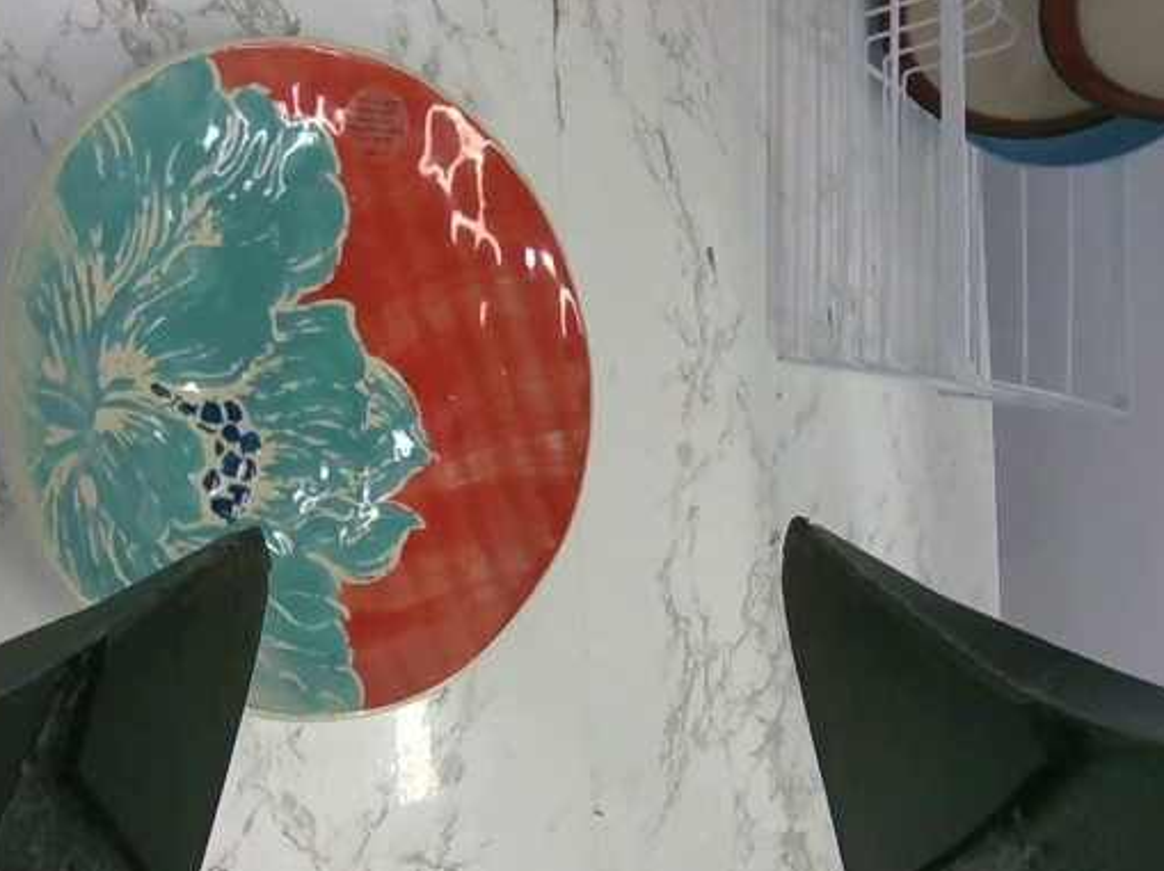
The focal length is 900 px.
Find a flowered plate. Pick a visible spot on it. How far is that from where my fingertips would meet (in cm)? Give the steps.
Where the fingertips would meet: pixel (519, 545), depth ~ 14.9 cm
Flowered plate: pixel (291, 316), depth ~ 29.1 cm
Forward = object depth - fingertip depth = 29.1 - 14.9 = 14.2 cm
Right of the fingertips ~ -7.6 cm
Down from the fingertips ~ -5.6 cm
Straight-line distance = sqrt(forward**2 + right**2 + down**2) = sqrt(14.2**2 + (-7.6)**2 + (-5.6)**2) = 17.1 cm
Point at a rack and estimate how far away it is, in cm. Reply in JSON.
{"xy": [941, 270], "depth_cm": 68.3}
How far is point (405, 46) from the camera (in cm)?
33.8
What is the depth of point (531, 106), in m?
0.38
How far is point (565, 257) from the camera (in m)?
0.40
